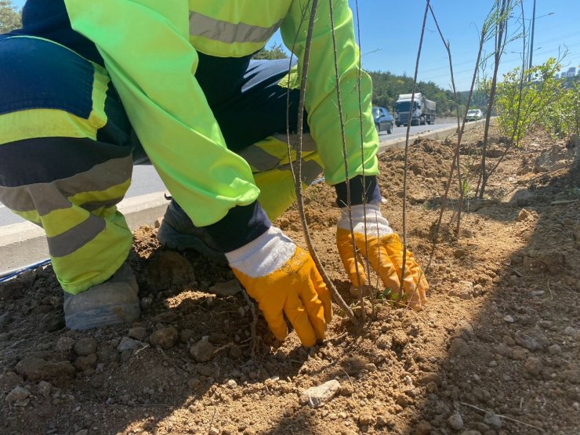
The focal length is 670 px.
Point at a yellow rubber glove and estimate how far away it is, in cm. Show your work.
Location: (284, 284)
Endpoints: (251, 242), (323, 338)
Apparent span = sqrt((323 - 251)^2 + (338 - 242)^2) = 120 px
Actual span ≈ 20.9 cm
Depth = focal length * actual span / apparent span = 670 * 20.9 / 120 = 116.7 cm
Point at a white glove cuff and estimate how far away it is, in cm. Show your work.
Location: (262, 254)
Endpoints: (230, 266), (293, 242)
Apparent span = sqrt((293 - 230)^2 + (266 - 242)^2) = 67 px
Actual span ≈ 11.8 cm
Depth = focal length * actual span / apparent span = 670 * 11.8 / 67 = 118.0 cm
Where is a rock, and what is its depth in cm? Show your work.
Location: (45, 369)
Endpoints: (16, 367), (74, 371)
Apparent span = sqrt((74 - 16)^2 + (371 - 367)^2) = 58 px
Actual span ≈ 9.7 cm
Depth = focal length * actual span / apparent span = 670 * 9.7 / 58 = 112.1 cm
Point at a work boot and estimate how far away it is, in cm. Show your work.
Location: (104, 302)
Endpoints: (64, 321), (138, 287)
Apparent span = sqrt((138 - 64)^2 + (321 - 287)^2) = 81 px
Actual span ≈ 15.4 cm
Depth = focal length * actual span / apparent span = 670 * 15.4 / 81 = 127.4 cm
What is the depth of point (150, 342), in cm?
117.2
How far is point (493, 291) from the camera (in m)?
1.303
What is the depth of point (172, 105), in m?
1.075
